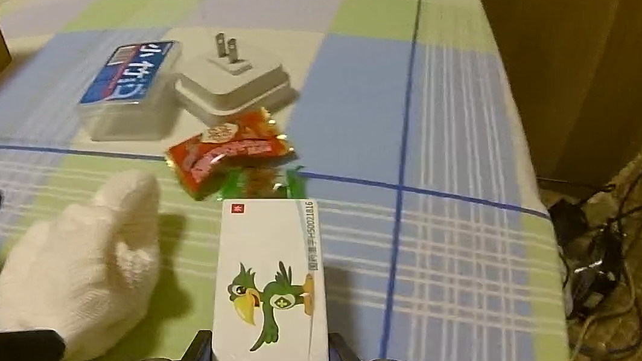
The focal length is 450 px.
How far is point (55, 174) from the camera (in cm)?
27.9
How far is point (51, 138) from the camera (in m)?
0.304
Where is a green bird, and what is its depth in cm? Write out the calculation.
Pixel: (278, 295)
Edges: (237, 311), (312, 281)
Span in pixels = √((312 − 237)² + (311 − 281)²) = 81 px
Real span ≈ 2.6 cm
Depth = focal length × real span ÷ span in pixels = 450 × 2.6 ÷ 81 = 14.4 cm
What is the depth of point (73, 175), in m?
0.276
